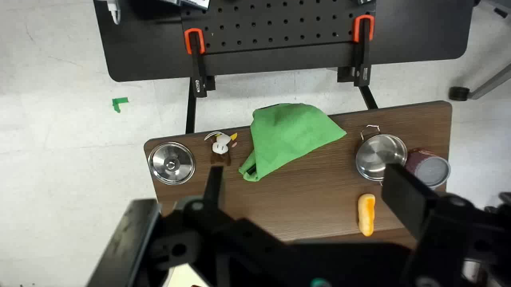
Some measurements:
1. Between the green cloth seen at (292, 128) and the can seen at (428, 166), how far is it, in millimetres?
267 mm
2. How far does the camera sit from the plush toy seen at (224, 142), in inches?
23.2 in
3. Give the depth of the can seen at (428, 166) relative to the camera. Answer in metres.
0.554 m
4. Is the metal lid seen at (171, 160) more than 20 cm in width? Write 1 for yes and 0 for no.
0
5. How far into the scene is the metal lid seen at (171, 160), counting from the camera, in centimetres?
62.7 cm
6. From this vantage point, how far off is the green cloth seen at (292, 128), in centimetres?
56.6 cm
